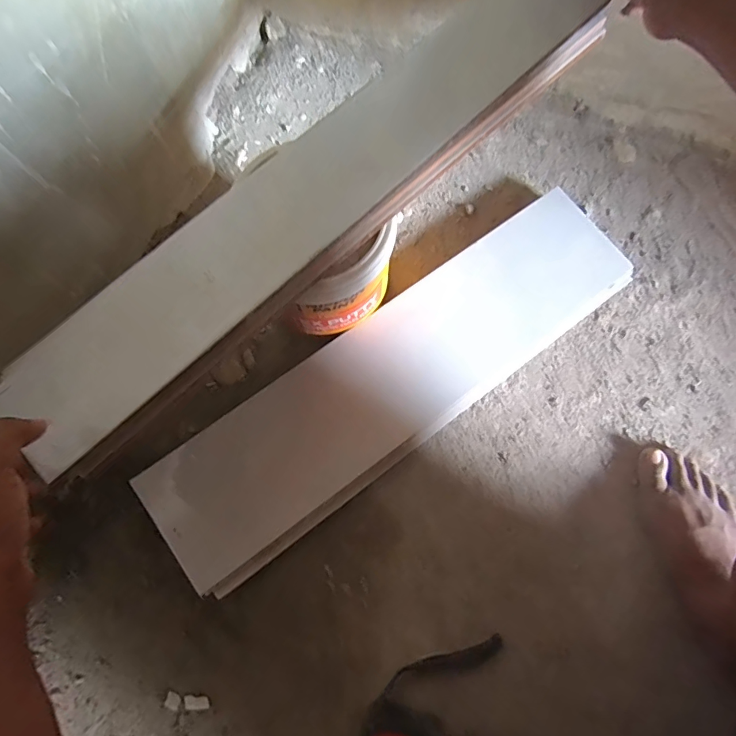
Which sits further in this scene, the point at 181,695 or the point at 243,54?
the point at 243,54

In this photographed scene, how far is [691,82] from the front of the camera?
512mm

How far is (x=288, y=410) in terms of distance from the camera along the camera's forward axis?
0.521 meters

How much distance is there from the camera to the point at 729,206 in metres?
0.575

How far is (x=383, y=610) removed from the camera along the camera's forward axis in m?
0.477

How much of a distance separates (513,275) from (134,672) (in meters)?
0.623

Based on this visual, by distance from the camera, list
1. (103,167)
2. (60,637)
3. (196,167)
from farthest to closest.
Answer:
(196,167)
(60,637)
(103,167)

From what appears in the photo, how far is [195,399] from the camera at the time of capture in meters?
0.528

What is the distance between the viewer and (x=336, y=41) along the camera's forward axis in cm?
61.9

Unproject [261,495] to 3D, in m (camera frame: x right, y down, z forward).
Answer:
(-0.122, 0.145, 0.503)

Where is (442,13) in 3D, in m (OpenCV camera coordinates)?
(0.089, -0.425, 0.530)

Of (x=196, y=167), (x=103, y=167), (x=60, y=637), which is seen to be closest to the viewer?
(x=103, y=167)

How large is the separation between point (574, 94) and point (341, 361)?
18.24 inches

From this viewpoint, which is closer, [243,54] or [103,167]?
[103,167]

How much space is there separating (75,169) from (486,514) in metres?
0.541

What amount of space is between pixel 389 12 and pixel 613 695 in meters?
0.814

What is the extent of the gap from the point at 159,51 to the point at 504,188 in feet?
1.399

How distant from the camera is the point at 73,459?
12.74 inches

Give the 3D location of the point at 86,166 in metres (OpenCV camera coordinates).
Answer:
(-0.265, -0.190, 0.416)

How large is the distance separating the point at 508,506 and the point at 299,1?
68.5cm

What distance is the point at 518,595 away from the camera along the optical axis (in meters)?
0.476

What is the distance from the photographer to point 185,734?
462mm

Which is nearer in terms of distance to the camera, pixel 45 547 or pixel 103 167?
pixel 103 167
